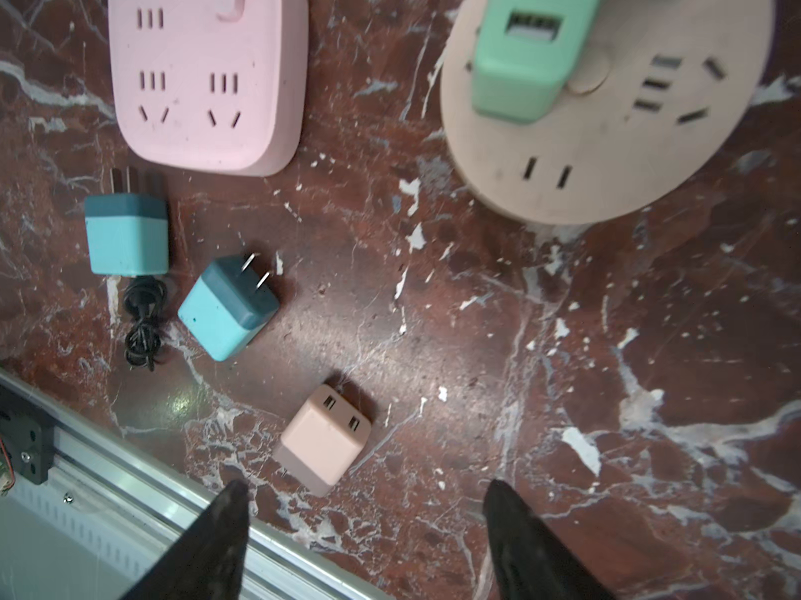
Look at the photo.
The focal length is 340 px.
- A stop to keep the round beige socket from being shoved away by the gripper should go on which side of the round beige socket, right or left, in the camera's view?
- Right
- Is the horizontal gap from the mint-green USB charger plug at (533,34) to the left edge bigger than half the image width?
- Yes
